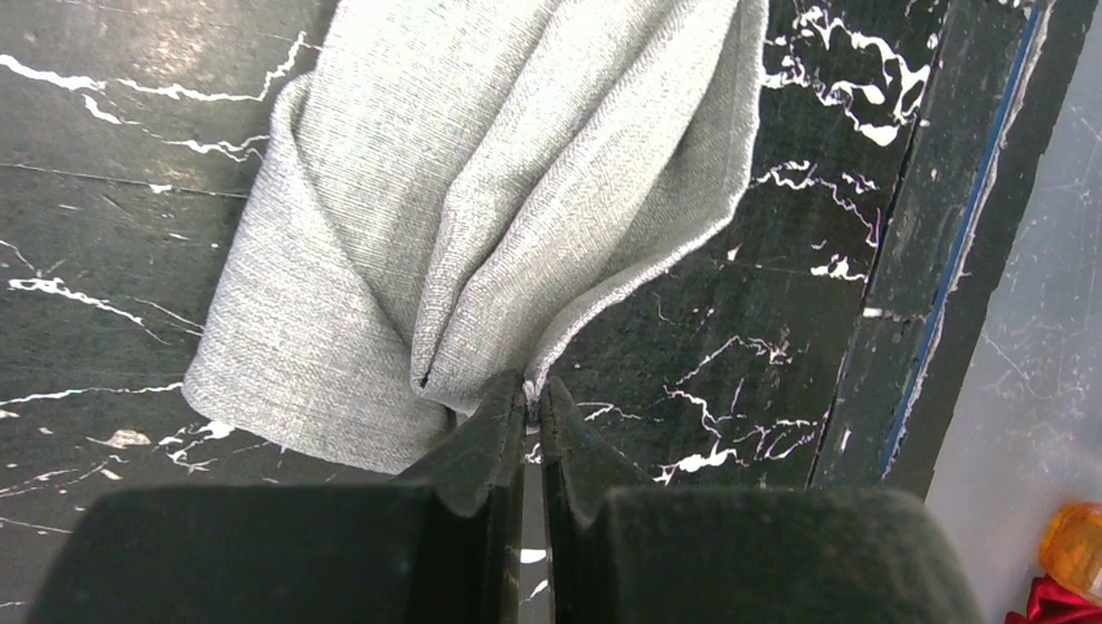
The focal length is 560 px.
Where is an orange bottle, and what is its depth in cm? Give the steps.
Pixel: (1068, 555)
Endpoints: (1070, 505), (1070, 589)
Apparent size = 589 - 505 = 84 px
Real size ~ 7.2 cm
Distance from the camera = focal length * real size / apparent size = 560 * 7.2 / 84 = 48.0 cm
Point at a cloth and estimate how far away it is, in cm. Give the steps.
Pixel: (507, 159)
Endpoints: (270, 139), (664, 269)
Apparent size = sqrt((664 - 270)**2 + (269 - 139)**2) = 415 px
Real size ~ 10.6 cm
Distance from the camera = focal length * real size / apparent size = 560 * 10.6 / 415 = 14.3 cm
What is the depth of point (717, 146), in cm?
16.0
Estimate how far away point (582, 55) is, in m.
0.154
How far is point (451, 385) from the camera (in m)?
0.144
